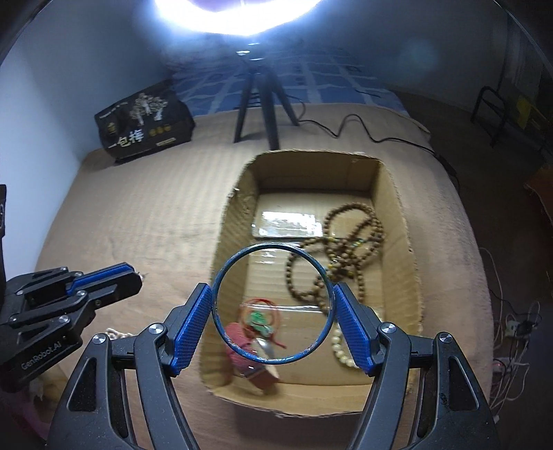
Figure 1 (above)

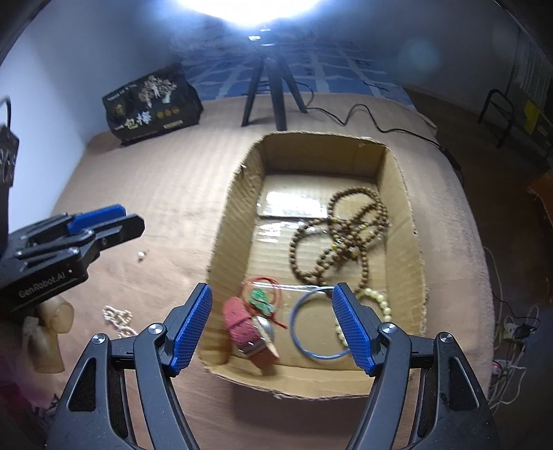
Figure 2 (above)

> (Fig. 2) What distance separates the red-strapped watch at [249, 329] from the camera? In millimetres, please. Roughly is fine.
140
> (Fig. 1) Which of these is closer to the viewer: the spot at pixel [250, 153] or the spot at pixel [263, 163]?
spot at pixel [263, 163]
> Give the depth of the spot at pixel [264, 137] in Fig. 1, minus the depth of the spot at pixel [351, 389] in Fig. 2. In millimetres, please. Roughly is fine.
266
